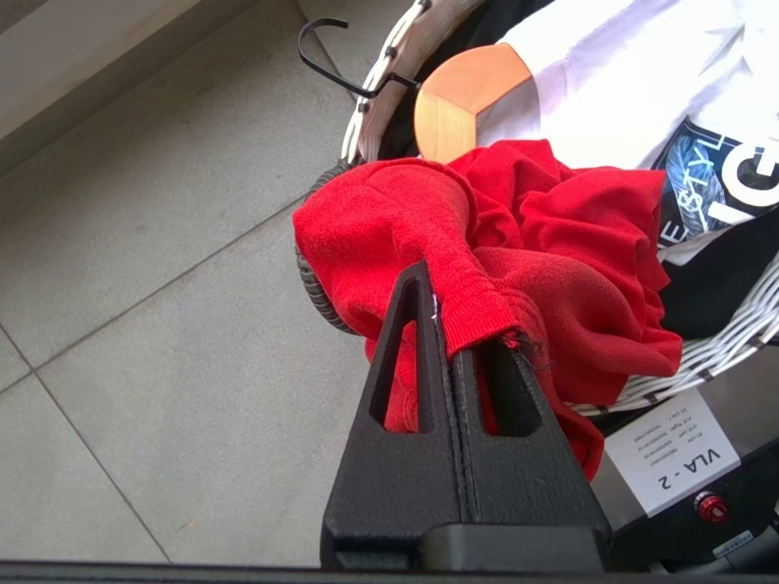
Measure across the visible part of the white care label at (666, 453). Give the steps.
Actual size ≈ 9.8 cm
Edge pixels: (624, 479), (718, 424)
Size in the image = sqrt((718 - 624)^2 + (479 - 424)^2) = 109 px
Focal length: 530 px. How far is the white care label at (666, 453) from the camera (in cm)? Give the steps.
Distance from the camera = focal length * actual size / size in the image = 530 * 9.8 / 109 = 47.7 cm
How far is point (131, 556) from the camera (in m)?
0.785
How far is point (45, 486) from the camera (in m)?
0.782
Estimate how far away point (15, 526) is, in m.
0.795
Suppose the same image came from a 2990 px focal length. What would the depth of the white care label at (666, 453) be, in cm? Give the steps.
Distance from the camera = focal length * actual size / size in the image = 2990 * 9.8 / 109 = 268.8 cm
